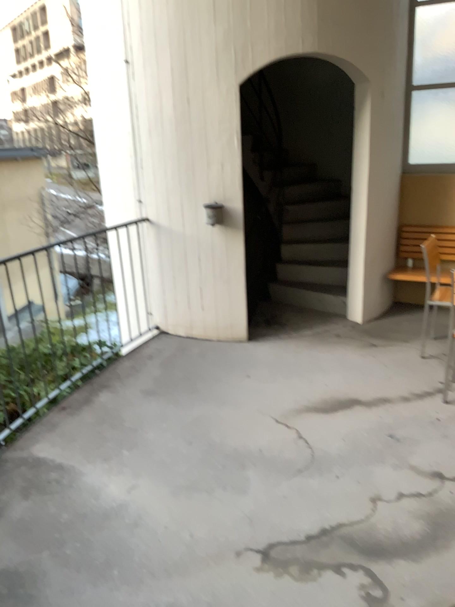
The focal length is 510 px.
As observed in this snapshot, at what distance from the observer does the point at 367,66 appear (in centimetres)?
400

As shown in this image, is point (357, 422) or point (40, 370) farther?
point (40, 370)

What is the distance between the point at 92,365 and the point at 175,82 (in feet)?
7.18

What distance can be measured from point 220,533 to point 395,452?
106 cm

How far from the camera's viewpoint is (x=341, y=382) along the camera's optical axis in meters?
3.48

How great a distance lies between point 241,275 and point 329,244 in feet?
3.51

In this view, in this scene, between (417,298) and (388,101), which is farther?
(417,298)

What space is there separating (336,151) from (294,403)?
7.62 ft

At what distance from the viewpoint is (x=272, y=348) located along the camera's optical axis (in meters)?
4.09

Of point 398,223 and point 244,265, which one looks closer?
point 244,265

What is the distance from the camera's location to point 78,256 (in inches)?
142

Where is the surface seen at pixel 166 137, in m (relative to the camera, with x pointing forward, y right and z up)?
(3.94, -0.47, 1.23)

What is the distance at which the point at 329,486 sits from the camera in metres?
2.41

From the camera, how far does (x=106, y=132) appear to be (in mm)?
4371

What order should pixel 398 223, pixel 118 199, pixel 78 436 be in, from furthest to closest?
pixel 398 223 > pixel 118 199 > pixel 78 436

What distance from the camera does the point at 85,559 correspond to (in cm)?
204

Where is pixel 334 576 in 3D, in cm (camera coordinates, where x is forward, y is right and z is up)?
(192, 41, -106)

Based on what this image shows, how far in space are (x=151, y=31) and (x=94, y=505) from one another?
127 inches

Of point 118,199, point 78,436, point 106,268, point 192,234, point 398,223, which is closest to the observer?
point 78,436

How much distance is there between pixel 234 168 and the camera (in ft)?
12.7

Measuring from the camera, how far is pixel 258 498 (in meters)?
2.35

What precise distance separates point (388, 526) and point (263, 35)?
3.21 metres

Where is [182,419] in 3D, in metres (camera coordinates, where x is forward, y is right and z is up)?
(3.05, -0.26, -0.74)
